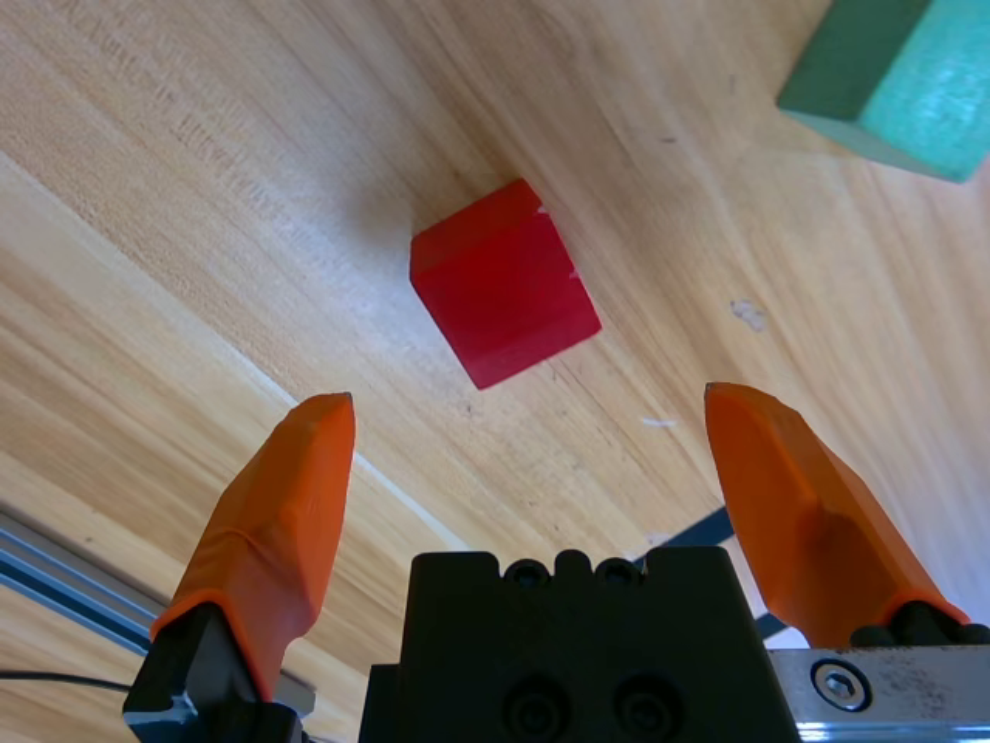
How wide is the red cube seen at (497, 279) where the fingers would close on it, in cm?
That'd be about 3.8 centimeters.
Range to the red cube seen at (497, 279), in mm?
That's 159 millimeters.
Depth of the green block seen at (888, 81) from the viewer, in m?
It's 0.146 meters away.
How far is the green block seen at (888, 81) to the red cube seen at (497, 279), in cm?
About 10.7 centimeters.
